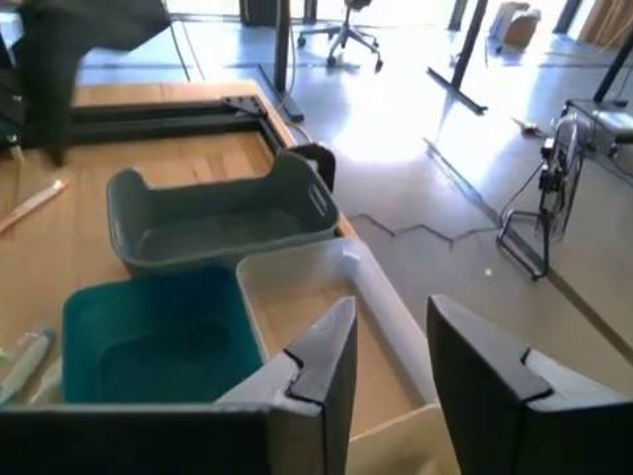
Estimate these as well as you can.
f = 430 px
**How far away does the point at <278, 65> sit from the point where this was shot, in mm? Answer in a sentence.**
The point at <278, 65> appears at a camera distance of 2678 millimeters.

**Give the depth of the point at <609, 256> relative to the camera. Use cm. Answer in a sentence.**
The point at <609, 256> appears at a camera distance of 193.6 centimeters.

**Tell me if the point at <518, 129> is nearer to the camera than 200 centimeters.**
No.

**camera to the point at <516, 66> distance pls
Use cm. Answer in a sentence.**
In this image, the depth of the point at <516, 66> is roughly 382.5 centimeters.

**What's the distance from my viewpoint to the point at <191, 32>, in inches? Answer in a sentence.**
Measured from the camera, the point at <191, 32> is 130.4 inches away.

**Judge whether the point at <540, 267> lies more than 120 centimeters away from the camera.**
Yes.

